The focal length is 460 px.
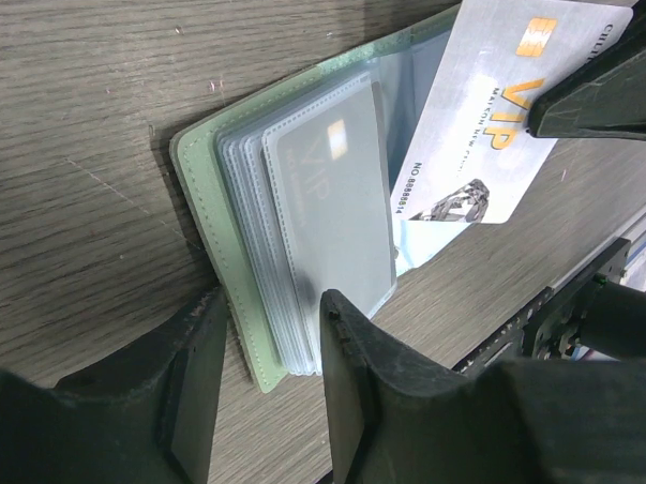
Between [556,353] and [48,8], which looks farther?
[556,353]

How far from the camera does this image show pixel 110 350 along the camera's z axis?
12.7cm

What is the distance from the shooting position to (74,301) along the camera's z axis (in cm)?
11.5

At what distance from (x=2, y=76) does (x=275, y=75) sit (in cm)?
7.3

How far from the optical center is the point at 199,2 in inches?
4.52

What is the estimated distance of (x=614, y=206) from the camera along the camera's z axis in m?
0.45

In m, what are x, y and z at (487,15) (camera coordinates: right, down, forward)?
(0.046, -0.064, 0.135)

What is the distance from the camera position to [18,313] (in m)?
0.11

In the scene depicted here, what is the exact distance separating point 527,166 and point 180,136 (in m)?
0.13

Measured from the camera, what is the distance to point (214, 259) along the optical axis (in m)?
0.14

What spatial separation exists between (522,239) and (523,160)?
0.506ft

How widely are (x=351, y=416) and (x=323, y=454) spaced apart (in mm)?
164

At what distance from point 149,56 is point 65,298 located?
0.07m

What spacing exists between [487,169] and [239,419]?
0.435ft

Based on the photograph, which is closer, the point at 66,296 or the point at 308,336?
the point at 66,296

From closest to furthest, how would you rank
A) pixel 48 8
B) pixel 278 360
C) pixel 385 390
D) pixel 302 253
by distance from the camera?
pixel 385 390 < pixel 48 8 < pixel 302 253 < pixel 278 360

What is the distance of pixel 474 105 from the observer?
156 mm

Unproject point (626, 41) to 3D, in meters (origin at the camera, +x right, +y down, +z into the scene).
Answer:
(0.091, -0.061, 0.148)

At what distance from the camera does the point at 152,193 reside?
122 millimetres

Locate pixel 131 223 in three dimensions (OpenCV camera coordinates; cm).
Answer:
(-5.2, -0.5, 12.0)

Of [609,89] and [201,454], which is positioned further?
[609,89]

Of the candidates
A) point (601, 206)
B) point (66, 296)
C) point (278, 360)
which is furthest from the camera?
point (601, 206)

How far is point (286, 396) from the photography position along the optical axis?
0.630 ft
